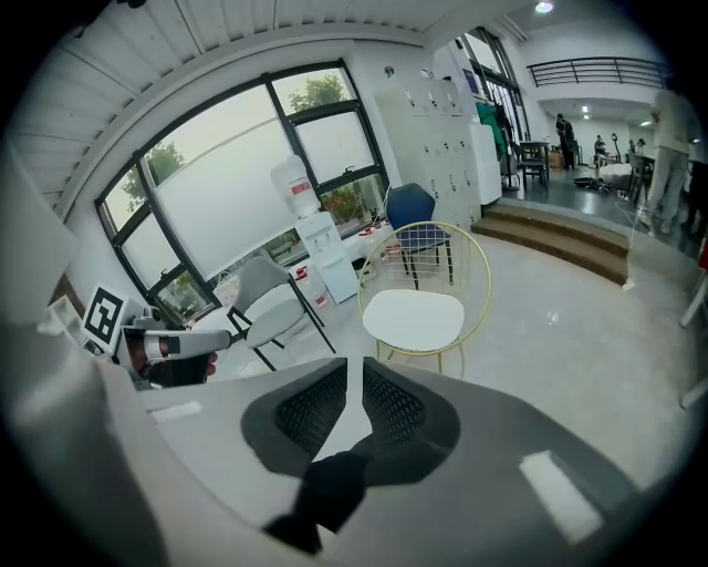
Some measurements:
Prompt: Camera-to-point [272, 319] range?
Response: Approximately 3.4 ft.

Prompt: Can you tell how far point [233, 151] is from the camera?
Response: Approximately 4.1 ft.

Prompt: Estimate depth: point [237, 233].
Response: Approximately 5.2 ft.

Prompt: In terms of distance to the camera, which is greater: point [382, 270] or point [420, 295]?
Response: Point [382, 270].

Prompt: Estimate depth: point [349, 123].
Response: Approximately 5.1 ft.

Prompt: Now find how far point [420, 295] is from point [272, 319].
Response: Approximately 3.0 ft.

Prompt: Depth reading at point [352, 167]?
Response: Approximately 5.8 ft.

Prompt: Estimate the real-world distance between point [349, 123] and point [233, 151].
Response: Approximately 4.3 ft.

